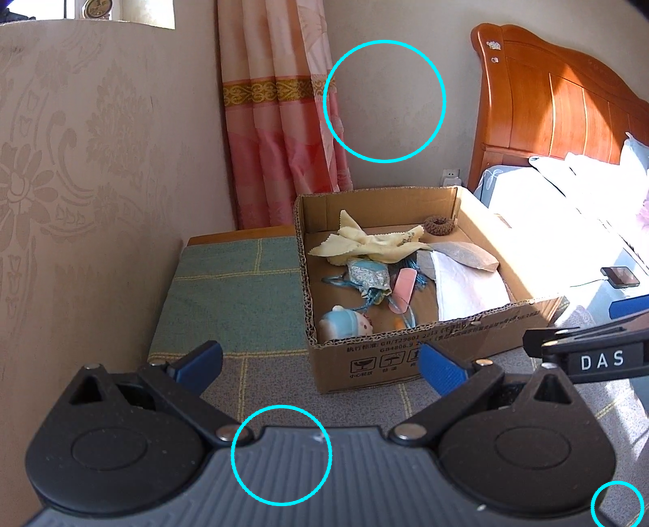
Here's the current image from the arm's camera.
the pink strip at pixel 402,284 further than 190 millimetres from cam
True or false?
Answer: true
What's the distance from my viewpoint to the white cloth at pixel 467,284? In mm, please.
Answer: 301
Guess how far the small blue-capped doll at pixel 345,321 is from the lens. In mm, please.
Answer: 243
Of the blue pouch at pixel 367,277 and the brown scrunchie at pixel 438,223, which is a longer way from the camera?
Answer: brown scrunchie
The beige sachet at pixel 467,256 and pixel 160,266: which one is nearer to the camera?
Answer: beige sachet at pixel 467,256
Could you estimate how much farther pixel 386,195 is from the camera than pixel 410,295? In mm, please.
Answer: 93
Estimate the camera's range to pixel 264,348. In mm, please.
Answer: 296
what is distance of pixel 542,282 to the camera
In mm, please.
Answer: 255
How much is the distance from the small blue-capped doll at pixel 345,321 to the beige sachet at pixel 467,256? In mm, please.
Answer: 176
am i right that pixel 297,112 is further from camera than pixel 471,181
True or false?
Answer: false
